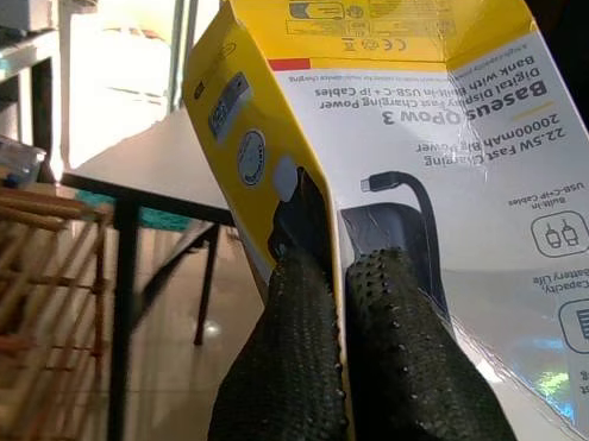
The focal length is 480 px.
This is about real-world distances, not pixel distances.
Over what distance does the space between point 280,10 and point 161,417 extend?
3.282 feet

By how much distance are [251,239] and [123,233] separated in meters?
0.474

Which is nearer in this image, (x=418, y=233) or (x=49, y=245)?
(x=418, y=233)

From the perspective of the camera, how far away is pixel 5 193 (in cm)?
89.4

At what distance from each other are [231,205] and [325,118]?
0.118ft

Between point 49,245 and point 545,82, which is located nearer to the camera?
point 545,82

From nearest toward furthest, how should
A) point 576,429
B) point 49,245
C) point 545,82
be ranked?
point 576,429, point 545,82, point 49,245

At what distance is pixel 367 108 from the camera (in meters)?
0.133

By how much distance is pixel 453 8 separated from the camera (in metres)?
0.142

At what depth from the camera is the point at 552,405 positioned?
0.103 m

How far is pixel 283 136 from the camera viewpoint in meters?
0.106

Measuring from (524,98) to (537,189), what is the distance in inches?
1.05

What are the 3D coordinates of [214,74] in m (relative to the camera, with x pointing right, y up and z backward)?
(-0.021, 0.038, -0.126)

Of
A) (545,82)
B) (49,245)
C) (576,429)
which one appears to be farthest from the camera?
(49,245)

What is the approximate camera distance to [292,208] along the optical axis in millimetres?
102

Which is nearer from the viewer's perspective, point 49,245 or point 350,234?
point 350,234

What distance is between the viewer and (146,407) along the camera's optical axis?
996 mm

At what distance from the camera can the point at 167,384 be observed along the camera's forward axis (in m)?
1.059

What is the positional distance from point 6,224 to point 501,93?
92.2 cm

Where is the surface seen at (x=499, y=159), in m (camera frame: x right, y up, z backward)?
(0.055, 0.016, -0.129)

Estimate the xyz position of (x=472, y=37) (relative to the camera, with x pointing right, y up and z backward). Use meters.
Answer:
(0.053, 0.054, -0.142)

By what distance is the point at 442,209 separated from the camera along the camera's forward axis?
122 millimetres
